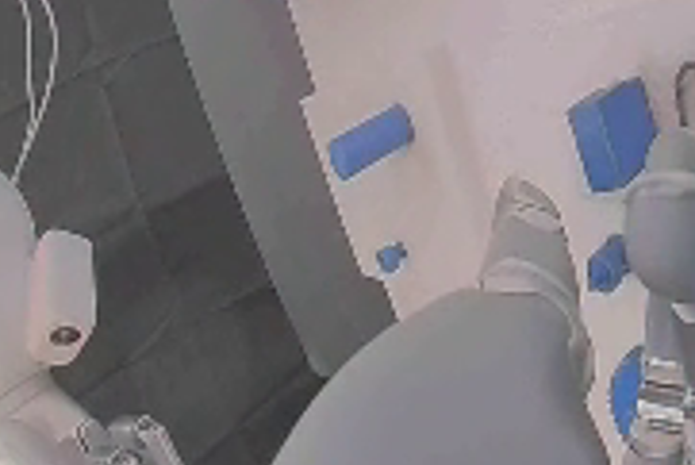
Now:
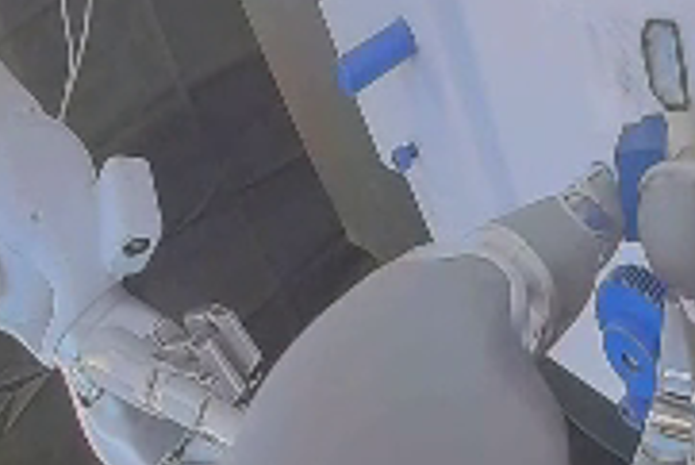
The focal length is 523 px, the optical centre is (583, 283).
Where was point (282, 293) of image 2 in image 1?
[235, 434]
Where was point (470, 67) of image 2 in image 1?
[471, 152]
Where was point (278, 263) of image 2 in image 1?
[236, 400]
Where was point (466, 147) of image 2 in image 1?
[464, 240]
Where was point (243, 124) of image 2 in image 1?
[203, 254]
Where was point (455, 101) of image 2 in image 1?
[454, 189]
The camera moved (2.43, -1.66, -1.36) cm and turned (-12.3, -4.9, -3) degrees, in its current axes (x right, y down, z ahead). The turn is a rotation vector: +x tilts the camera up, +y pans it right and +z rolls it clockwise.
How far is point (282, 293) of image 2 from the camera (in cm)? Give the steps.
Match in image 1: (235, 434)
Lens distortion: too large to triangulate
Estimated depth ≈ 114.5 cm
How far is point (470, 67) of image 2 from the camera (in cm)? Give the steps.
Match in image 1: (471, 152)
Lens distortion: too large to triangulate
Estimated depth ≈ 22.4 cm
